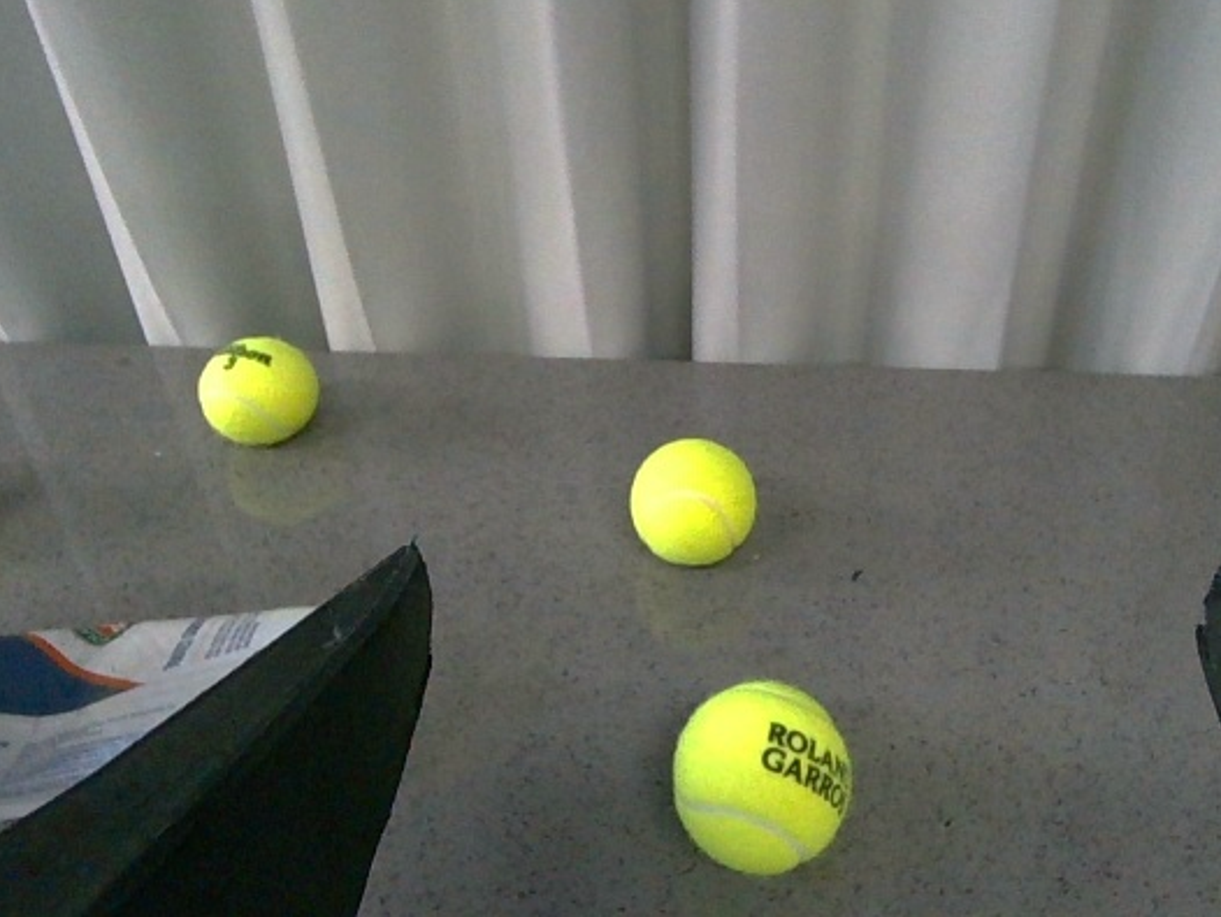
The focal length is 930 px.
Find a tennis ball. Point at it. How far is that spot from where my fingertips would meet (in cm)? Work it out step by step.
Where the fingertips would meet: pixel (797, 578), depth ≈ 10.0 cm
Tennis ball: pixel (762, 771), depth ≈ 32.6 cm
Forward = object depth - fingertip depth = 32.6 - 10.0 = 22.6 cm
Right of the fingertips ≈ 0.5 cm
Down from the fingertips ≈ 11.9 cm
Distance = √(forward² + right² + down²) = √(22.6² + 0.5² + 11.9²) = 25.5 cm
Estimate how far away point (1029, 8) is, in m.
0.555
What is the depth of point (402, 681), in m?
0.091
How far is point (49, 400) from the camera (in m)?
0.648
